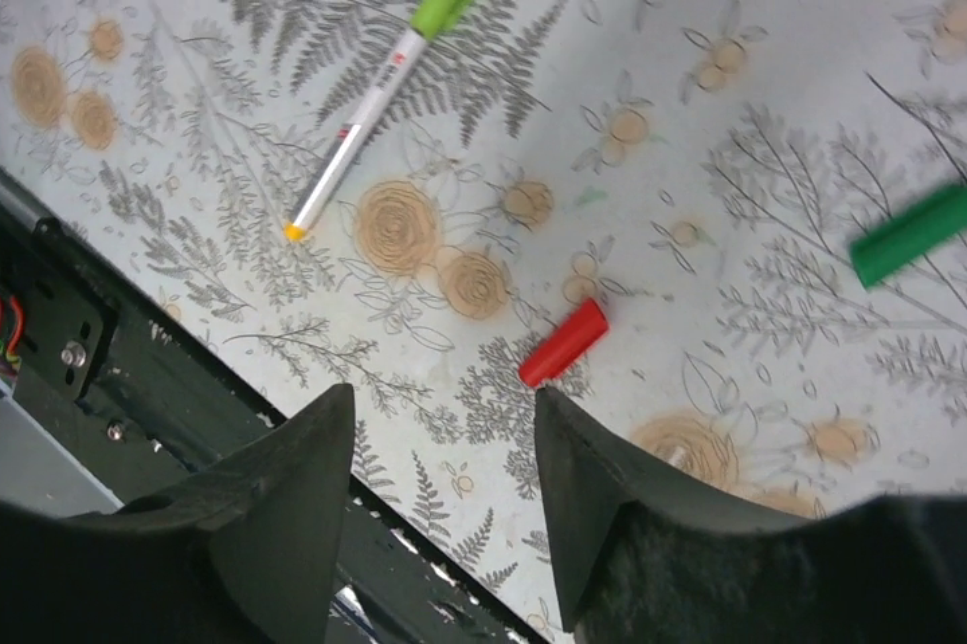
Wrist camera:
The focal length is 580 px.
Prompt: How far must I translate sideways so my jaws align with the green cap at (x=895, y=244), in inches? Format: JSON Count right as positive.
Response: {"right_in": 5.4}

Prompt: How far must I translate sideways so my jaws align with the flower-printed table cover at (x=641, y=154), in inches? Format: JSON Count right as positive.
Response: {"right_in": 2.7}

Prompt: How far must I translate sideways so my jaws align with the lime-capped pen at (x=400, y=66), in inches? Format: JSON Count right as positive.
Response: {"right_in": -0.7}

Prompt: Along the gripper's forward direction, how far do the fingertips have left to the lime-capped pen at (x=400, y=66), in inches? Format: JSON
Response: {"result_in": 5.3}

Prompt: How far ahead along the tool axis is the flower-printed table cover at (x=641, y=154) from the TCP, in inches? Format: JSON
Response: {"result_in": 3.8}

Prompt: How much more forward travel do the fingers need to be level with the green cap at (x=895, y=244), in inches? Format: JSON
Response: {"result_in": 2.0}

